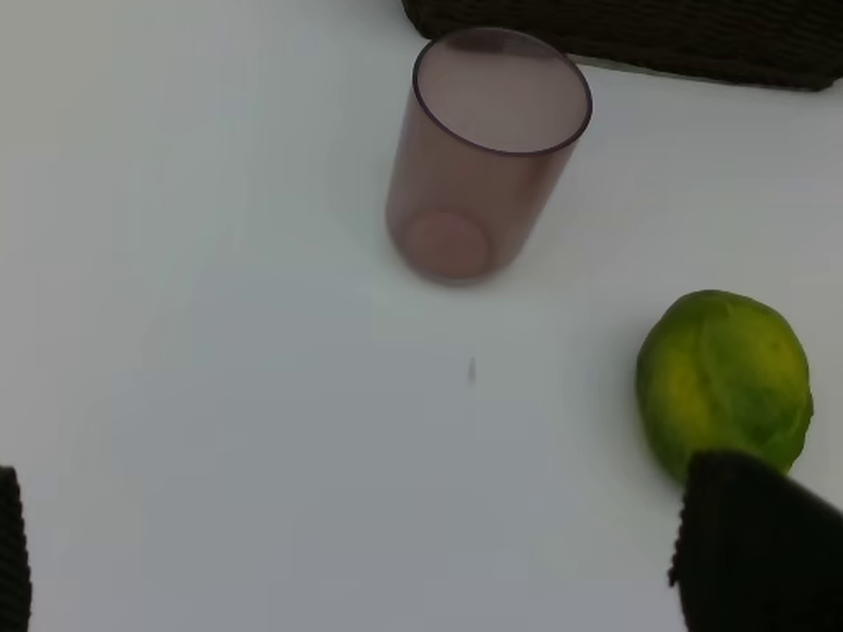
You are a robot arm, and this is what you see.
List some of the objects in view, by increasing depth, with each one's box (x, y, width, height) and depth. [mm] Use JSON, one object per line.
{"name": "green round fruit", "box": [637, 291, 177, 192], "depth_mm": 362}
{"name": "translucent pink cup", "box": [386, 28, 207, 255], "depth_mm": 409}

